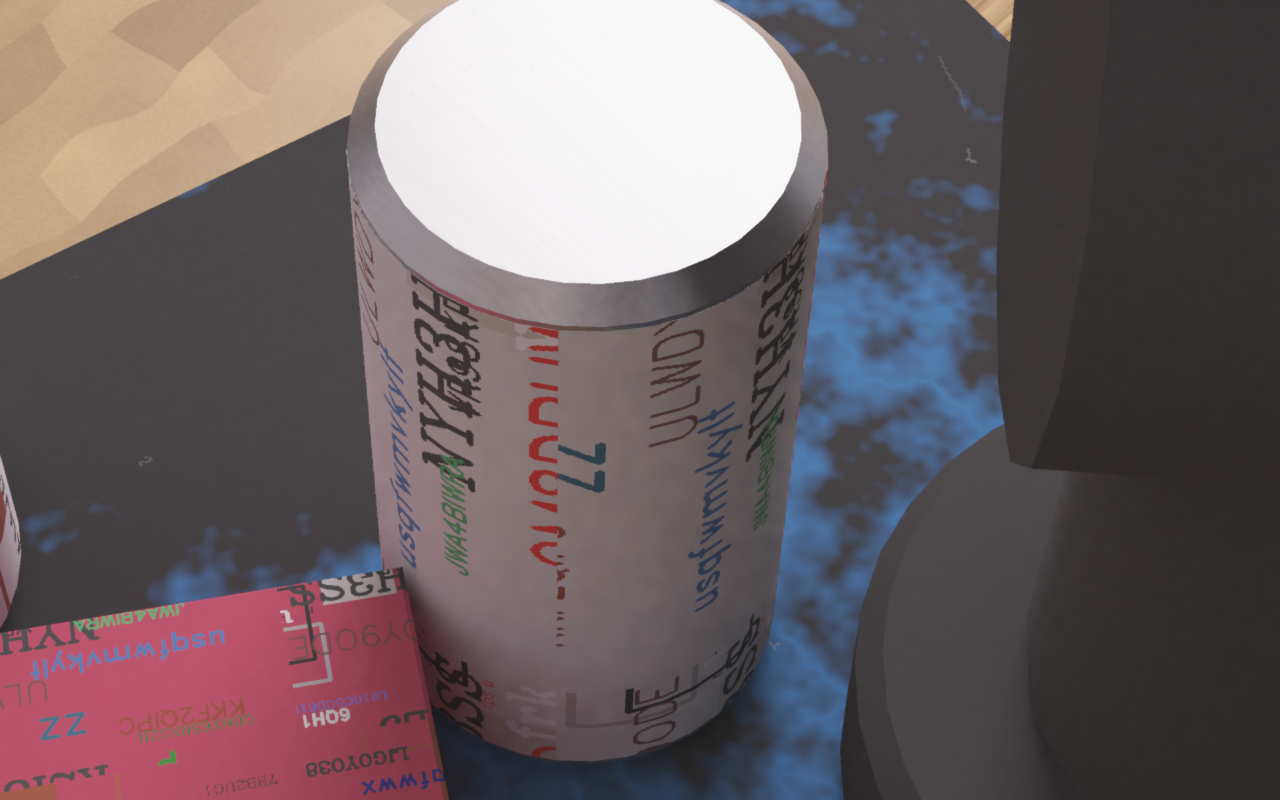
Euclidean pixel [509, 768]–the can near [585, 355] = 11.3 centimeters.
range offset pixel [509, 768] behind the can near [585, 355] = 9.0 centimeters.
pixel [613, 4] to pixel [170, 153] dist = 16.9 centimeters.
